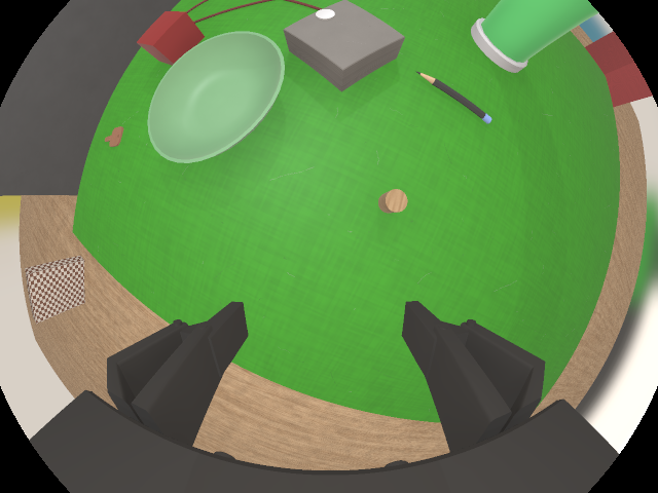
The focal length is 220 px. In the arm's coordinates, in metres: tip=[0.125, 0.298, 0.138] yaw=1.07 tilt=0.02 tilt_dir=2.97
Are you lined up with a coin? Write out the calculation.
Coin: at (325, 14)
Where the gripper would land: (327, 284)
Offset right in the picture ≈ 0.002 m
Offset up in the picture ≈ 0.253 m
Picture right, in the arm's axes = (cos(yaw), sin(yaw)) = (cos(1.07), sin(1.07)) = (0.480, 0.877)
Picture up, in the arm's axes = (-sin(yaw), cos(yaw)) = (-0.877, 0.480)
Move = offset right × picture right + offset up × picture up = 0.002 × (0.480, 0.877) + 0.253 × (-0.877, 0.480) = (-0.221, 0.123) m
Goal = tip + move = (0.125, 0.298) + (-0.221, 0.123) = (-0.096, 0.421) m
Length of the move = √((-0.221)² + 0.123²) = 0.253 m
Lined up (within 0.02 m)? 0.253 ≥ 0.02, so no
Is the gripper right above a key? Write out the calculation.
Key: at (115, 137)
Where the gripper would land: (327, 284)
Offset right in the picture ≈ -0.283 m
Offset up in the picture ≈ 0.186 m
Picture right, in the arm's axes = (cos(yaw), sin(yaw)) = (cos(1.07), sin(1.07)) = (0.480, 0.877)
Picture up, in the arm's axes = (-sin(yaw), cos(yaw)) = (-0.877, 0.480)
Move = offset right × picture right + offset up × picture up = -0.283 × (0.480, 0.877) + 0.186 × (-0.877, 0.480) = (-0.299, -0.159) m
Goal = tip + move = (0.125, 0.298) + (-0.299, -0.159) = (-0.174, 0.139) m
Length of the move = √((-0.299)² + (-0.159)²) = 0.339 m
Lined up (within 0.02 m)? 0.339 ≥ 0.02, so no
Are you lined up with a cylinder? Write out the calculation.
Cylinder: at (393, 201)
Where the gripper would land: (327, 284)
Offset right in the picture ≈ 0.051 m
Offset up in the picture ≈ 0.070 m
Picture right, in the arm's axes = (cos(yaw), sin(yaw)) = (cos(1.07), sin(1.07)) = (0.480, 0.877)
Picture up, in the arm's axes = (-sin(yaw), cos(yaw)) = (-0.877, 0.480)
Move = offset right × picture right + offset up × picture up = 0.051 × (0.480, 0.877) + 0.070 × (-0.877, 0.480) = (-0.037, 0.078) m
Goal = tip + move = (0.125, 0.298) + (-0.037, 0.078) = (0.088, 0.376) m
Length of the move = √((-0.037)² + 0.078²) = 0.086 m
Lined up (within 0.02 m)? 0.086 ≥ 0.02, so no
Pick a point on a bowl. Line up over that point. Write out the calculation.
Bowl: at (215, 96)
Where the gripper would land: (327, 284)
Offset right in the picture ≈ -0.112 m
Offset up in the picture ≈ 0.190 m
Picture right, in the arm's axes = (cos(yaw), sin(yaw)) = (cos(1.07), sin(1.07)) = (0.480, 0.877)
Picture up, in the arm's axes = (-sin(yaw), cos(yaw)) = (-0.877, 0.480)
Move = offset right × picture right + offset up × picture up = -0.112 × (0.480, 0.877) + 0.190 × (-0.877, 0.480) = (-0.220, -0.007) m
Goal = tip + move = (0.125, 0.298) + (-0.220, -0.007) = (-0.095, 0.291) m
Length of the move = √((-0.220)² + (-0.007)²) = 0.220 m
Lined up to begin with (within 0.02 m)? 0.220 ≥ 0.02, so no
